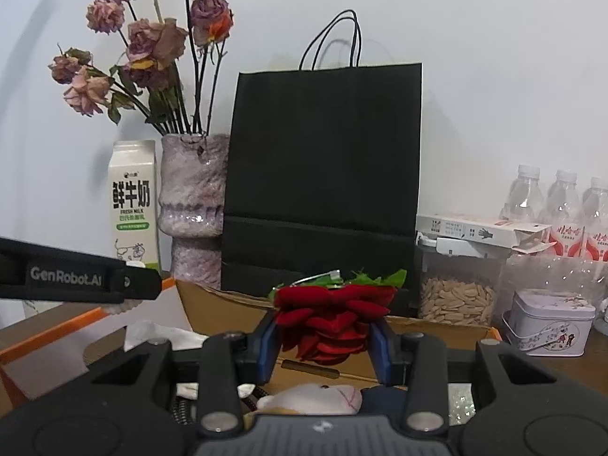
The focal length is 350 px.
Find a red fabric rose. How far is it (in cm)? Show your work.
Position in the image: (332, 320)
Endpoints: (335, 287), (337, 364)
Apparent span = sqrt((337 - 335)**2 + (364 - 287)**2) = 77 px
Real span ~ 3.0 cm
Depth = focal length * real span / apparent span = 350 * 3.0 / 77 = 13.6 cm
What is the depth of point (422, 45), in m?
0.448
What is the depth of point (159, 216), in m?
0.478
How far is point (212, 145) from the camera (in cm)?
45.1
